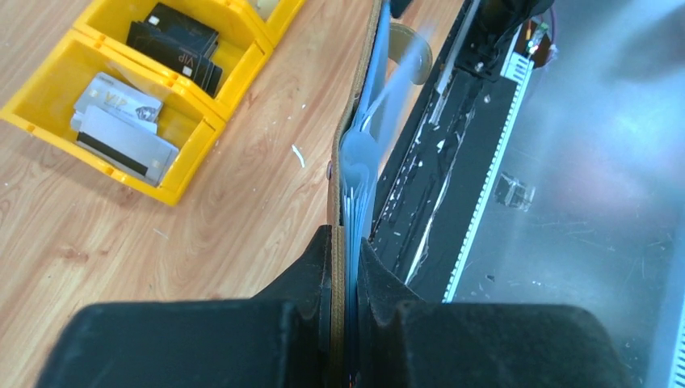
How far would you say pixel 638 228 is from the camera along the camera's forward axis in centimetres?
52.4

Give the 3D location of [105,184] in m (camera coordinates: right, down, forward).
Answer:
(-0.297, -0.016, 0.421)

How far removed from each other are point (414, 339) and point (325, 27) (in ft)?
1.784

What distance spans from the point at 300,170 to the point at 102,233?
24.7 cm

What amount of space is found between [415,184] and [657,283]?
1.292ft

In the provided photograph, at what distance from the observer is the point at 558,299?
1.577 ft

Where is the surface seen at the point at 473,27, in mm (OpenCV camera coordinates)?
(194, -264, 538)

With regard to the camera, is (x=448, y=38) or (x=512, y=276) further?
(x=448, y=38)

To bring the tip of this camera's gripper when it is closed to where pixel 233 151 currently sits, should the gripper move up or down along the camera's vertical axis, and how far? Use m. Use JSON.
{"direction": "up", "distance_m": 0.078}

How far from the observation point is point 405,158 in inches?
19.25

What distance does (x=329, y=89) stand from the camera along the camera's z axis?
490 millimetres

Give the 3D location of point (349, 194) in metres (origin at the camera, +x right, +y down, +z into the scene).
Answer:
(0.000, -0.001, 0.102)

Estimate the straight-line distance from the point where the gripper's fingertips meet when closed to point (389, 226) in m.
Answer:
0.322

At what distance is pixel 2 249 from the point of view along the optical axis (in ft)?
1.286

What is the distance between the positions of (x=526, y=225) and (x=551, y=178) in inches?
3.40

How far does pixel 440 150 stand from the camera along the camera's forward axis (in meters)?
0.498

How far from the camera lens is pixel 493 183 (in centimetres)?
50.0

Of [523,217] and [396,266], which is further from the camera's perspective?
[523,217]

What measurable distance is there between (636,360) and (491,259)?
25.1cm

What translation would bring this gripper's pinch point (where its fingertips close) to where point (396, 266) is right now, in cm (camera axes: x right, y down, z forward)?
(6.3, 7.1, 30.7)

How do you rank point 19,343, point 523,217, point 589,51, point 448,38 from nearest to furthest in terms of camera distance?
point 19,343 < point 523,217 < point 448,38 < point 589,51

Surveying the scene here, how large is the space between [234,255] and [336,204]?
14.20 inches

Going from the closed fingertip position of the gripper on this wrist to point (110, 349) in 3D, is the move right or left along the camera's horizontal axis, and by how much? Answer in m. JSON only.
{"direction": "left", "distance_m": 0.021}

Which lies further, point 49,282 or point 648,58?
point 648,58

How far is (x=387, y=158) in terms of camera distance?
48.4cm

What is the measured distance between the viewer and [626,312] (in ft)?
1.619

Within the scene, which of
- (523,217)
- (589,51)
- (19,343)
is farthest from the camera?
(589,51)
